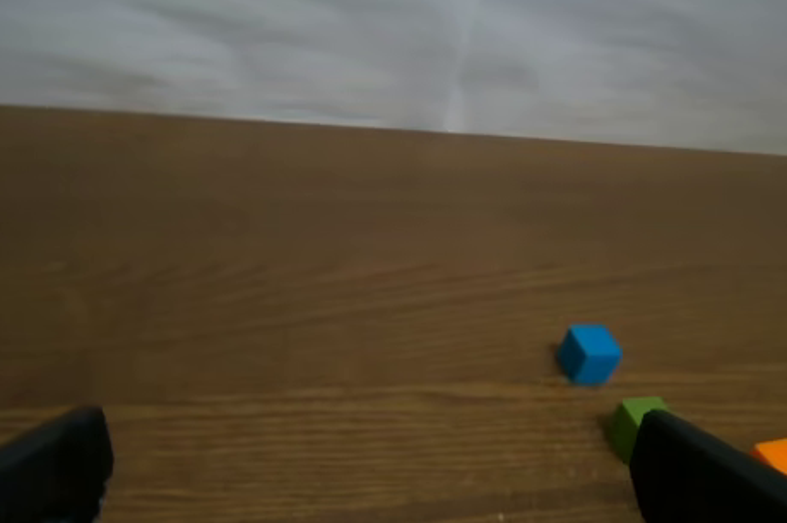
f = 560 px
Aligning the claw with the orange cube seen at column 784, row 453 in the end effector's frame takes 22.3 cm right and 16.8 cm down.
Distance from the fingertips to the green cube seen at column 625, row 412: 26.8 cm.
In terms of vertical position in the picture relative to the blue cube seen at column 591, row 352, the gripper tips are further down.
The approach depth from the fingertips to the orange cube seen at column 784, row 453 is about 16.3 cm.
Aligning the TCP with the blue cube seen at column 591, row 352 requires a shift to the right.
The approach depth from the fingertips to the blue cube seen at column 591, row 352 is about 21.4 cm.
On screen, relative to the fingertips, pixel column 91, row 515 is lower.
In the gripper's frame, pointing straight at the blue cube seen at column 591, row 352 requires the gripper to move down.
